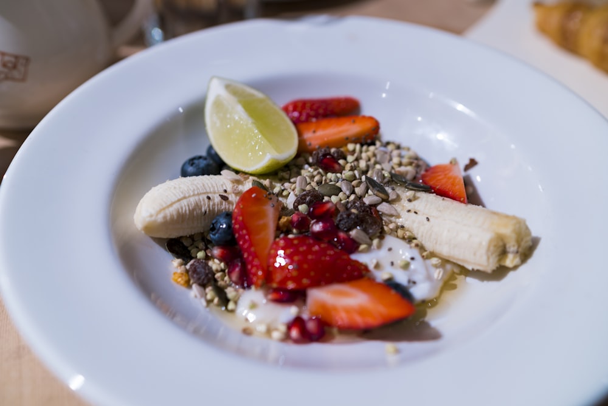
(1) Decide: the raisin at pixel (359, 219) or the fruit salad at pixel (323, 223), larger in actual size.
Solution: The fruit salad, at its longest.
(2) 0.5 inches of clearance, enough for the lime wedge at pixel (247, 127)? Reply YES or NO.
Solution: NO
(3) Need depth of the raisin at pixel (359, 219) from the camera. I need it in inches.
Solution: It's 11.6 inches away.
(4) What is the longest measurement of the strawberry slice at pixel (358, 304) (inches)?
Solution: Approximately 1.5 inches.
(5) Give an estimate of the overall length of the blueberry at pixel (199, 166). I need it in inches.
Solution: 0.6 inches, roughly.
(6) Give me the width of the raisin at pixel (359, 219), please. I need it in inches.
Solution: Best guess: 0.4 inches.
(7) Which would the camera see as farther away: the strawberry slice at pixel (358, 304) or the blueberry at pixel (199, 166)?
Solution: Probably the blueberry.
